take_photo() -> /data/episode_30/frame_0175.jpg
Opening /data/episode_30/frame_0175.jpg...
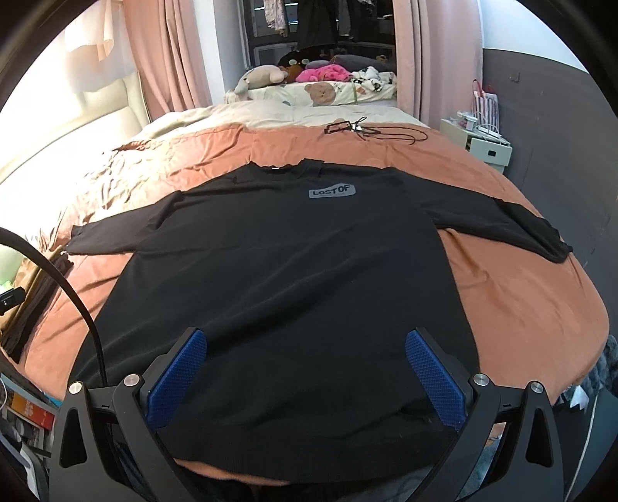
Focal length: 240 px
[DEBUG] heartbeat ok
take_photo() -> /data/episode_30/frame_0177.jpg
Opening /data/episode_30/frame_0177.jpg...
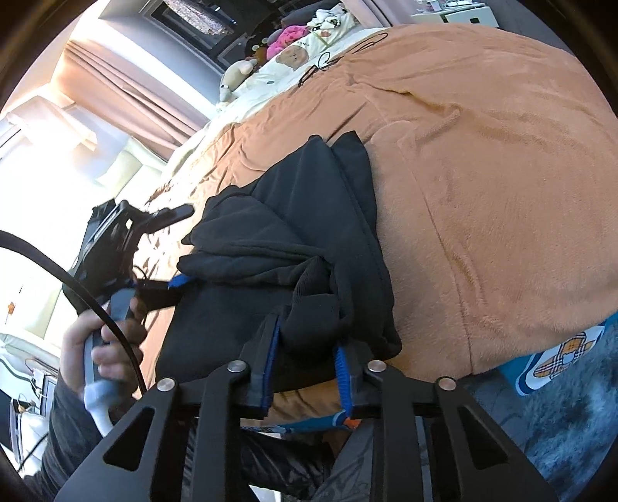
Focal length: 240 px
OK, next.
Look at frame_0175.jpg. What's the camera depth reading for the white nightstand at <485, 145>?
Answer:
About 1106 mm.
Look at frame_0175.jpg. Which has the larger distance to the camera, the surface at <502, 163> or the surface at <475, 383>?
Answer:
That's the surface at <502, 163>.
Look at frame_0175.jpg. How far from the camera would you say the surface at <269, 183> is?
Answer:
About 500 mm from the camera.
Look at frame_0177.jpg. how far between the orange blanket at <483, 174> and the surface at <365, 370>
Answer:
I'd say 190 mm.
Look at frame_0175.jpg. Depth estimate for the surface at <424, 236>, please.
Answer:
About 353 mm.
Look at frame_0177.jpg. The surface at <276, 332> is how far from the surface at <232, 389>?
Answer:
The distance is about 36 mm.
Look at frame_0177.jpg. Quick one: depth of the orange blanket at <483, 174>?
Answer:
About 159 mm.
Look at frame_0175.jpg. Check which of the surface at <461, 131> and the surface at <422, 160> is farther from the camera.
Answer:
The surface at <461, 131> is further.
